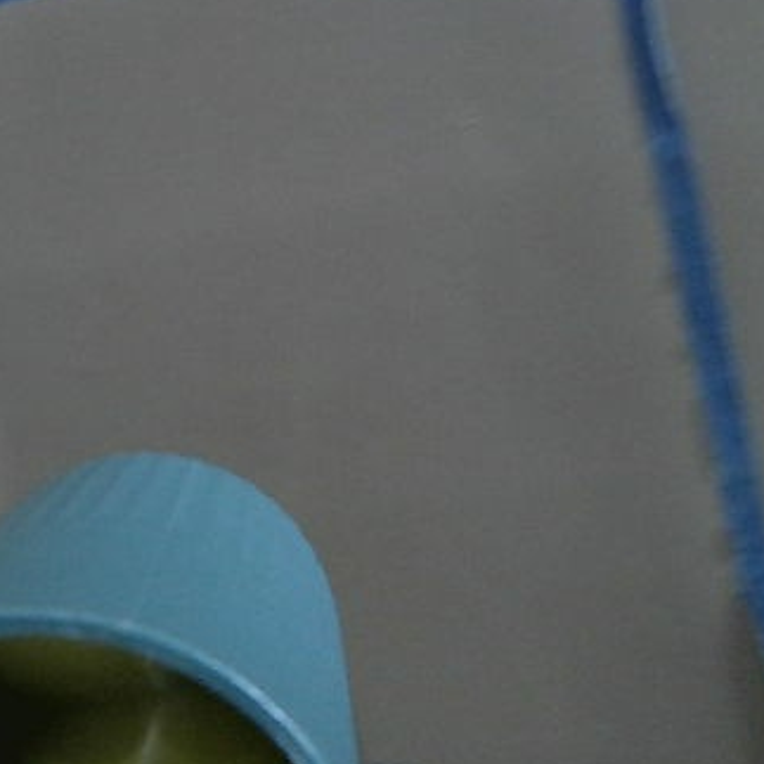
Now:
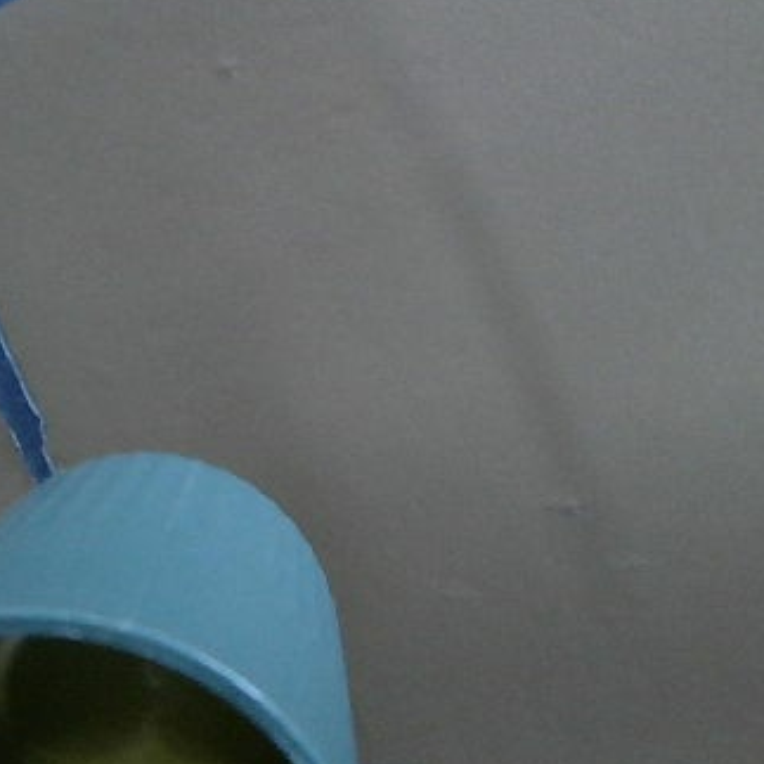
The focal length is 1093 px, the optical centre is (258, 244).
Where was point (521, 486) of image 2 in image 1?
out of view
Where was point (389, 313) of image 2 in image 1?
out of view
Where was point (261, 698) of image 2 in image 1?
moved
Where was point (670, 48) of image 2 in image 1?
[31, 268]
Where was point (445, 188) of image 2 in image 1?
out of view
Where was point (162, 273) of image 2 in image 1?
out of view
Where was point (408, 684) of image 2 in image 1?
out of view
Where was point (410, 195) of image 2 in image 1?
out of view
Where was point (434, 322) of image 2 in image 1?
out of view
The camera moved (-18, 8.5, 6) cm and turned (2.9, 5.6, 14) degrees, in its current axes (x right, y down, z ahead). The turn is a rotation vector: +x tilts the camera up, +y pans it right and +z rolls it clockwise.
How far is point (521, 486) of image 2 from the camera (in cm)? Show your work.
In image 1: out of view, so can't triangulate
Depth ~ 25.0 cm
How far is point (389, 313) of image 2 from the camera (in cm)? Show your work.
In image 1: out of view, so can't triangulate
Depth ~ 25.2 cm
